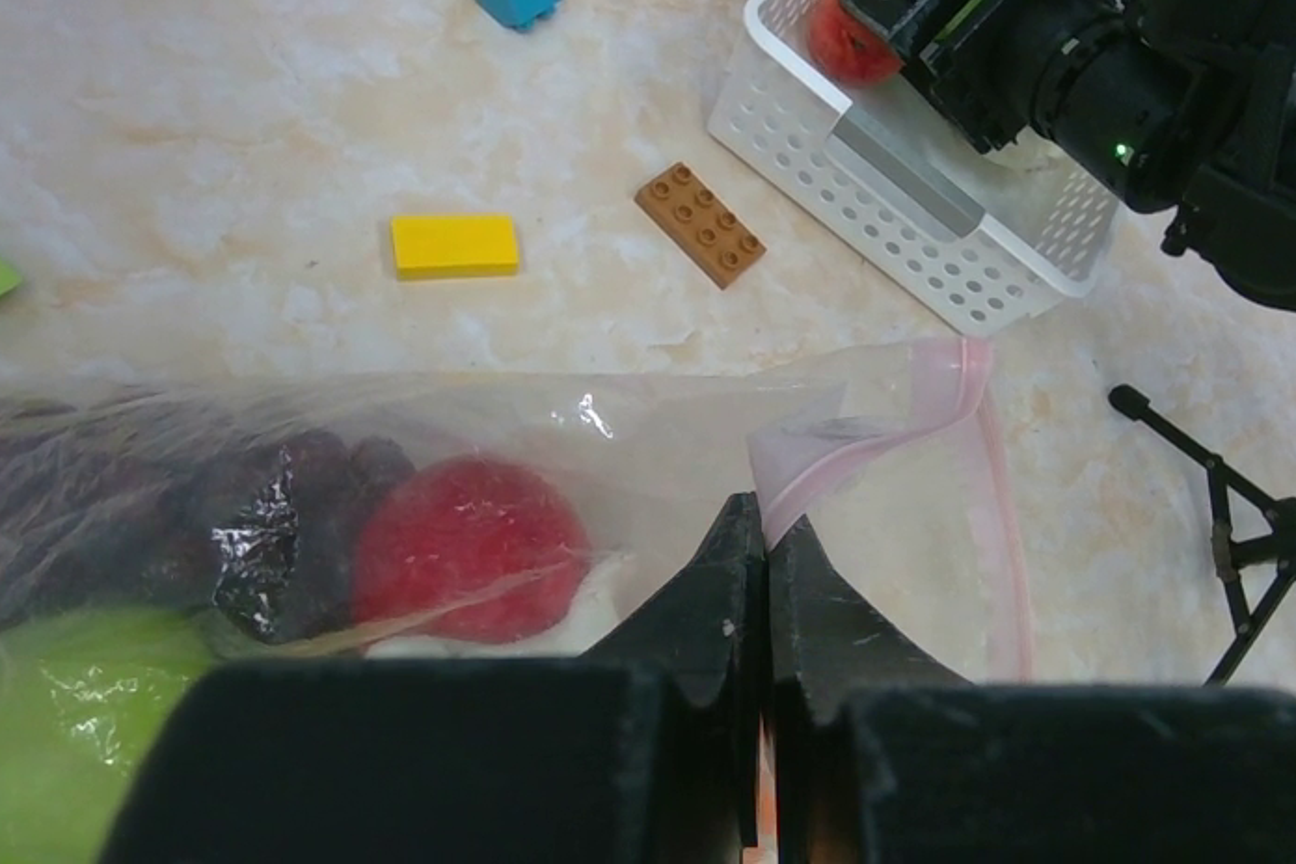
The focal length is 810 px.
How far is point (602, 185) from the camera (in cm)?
39.8
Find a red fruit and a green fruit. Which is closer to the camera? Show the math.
Red fruit: pixel (468, 548), depth: about 27.1 cm
Green fruit: pixel (54, 715), depth: about 22.8 cm
Comparison: 22.8 < 27.1
Closer: green fruit
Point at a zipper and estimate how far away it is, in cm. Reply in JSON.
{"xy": [997, 511], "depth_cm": 41.9}
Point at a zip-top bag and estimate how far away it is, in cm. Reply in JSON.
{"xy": [520, 427], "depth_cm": 33.1}
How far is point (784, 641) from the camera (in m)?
0.09
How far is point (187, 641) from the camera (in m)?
0.25
